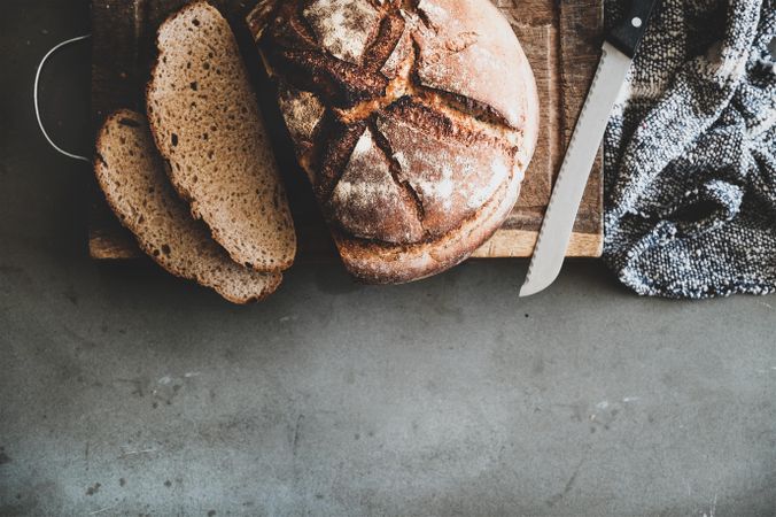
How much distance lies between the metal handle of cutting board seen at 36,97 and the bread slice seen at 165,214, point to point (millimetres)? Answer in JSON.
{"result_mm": 143}
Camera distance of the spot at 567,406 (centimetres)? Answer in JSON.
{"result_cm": 68.2}
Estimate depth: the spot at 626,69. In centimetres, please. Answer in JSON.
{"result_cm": 61.8}
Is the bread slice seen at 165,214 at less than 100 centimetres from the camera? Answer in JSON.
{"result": true}
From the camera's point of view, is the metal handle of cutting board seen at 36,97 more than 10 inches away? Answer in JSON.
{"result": true}
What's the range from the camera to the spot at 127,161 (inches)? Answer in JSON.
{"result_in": 24.2}
